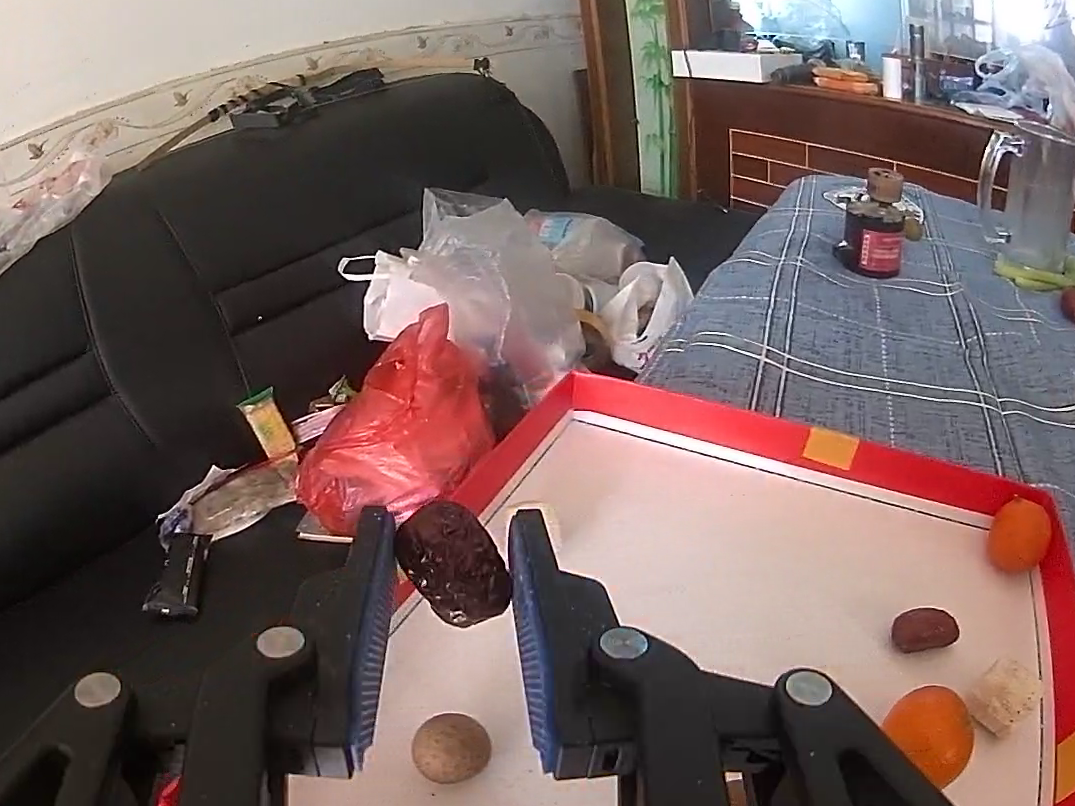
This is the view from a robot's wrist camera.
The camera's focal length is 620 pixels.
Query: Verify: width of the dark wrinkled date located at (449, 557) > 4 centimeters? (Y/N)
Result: N
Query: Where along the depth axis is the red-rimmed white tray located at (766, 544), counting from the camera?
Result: Approximately 22.1 centimeters
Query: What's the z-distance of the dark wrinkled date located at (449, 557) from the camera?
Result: Approximately 11.1 centimeters
